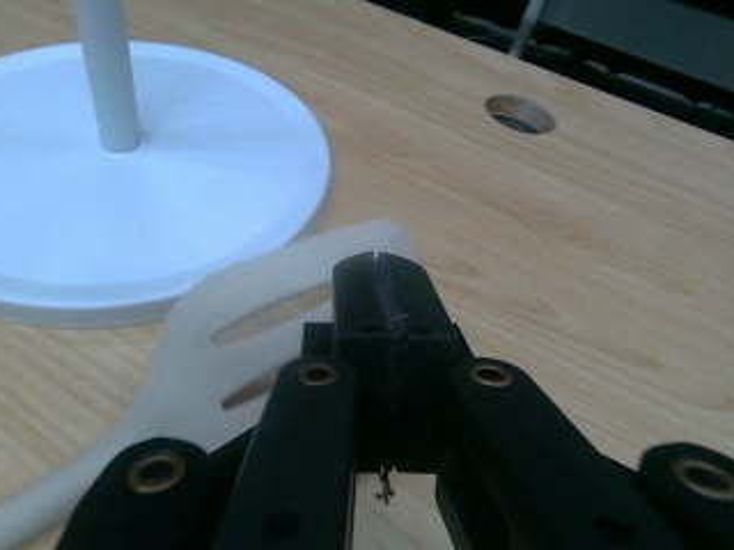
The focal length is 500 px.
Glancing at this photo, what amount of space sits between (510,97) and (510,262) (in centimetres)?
17.7

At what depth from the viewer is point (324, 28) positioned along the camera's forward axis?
15.51 inches

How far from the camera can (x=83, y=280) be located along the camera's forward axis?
0.185m

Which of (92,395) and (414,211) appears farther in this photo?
(414,211)

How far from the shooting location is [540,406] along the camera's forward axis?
68 millimetres

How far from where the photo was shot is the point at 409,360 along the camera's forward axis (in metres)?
0.080

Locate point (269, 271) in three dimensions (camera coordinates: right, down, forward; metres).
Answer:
(-0.040, -0.001, 0.203)

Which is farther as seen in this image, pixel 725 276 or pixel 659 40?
pixel 659 40

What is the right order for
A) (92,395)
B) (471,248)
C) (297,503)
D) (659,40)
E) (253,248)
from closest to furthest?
1. (297,503)
2. (92,395)
3. (253,248)
4. (471,248)
5. (659,40)

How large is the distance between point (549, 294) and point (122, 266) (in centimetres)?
19.4

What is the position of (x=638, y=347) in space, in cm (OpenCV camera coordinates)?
(12.3, 3.3, 23.7)

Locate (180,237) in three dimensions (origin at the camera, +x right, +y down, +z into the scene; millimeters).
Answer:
(-81, -16, 210)

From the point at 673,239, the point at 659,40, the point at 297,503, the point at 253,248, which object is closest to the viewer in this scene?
the point at 297,503

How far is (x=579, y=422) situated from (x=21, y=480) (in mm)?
200

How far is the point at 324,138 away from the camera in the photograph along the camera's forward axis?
27.7 cm

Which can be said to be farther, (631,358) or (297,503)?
(631,358)

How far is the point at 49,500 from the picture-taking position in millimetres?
142

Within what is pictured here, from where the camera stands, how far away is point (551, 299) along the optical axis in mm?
246

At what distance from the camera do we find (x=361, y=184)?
274 mm

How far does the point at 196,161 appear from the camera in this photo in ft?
0.800

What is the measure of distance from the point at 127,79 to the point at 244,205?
0.076 metres

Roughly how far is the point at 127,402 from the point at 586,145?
0.322 metres

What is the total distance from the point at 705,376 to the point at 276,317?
7.55 inches
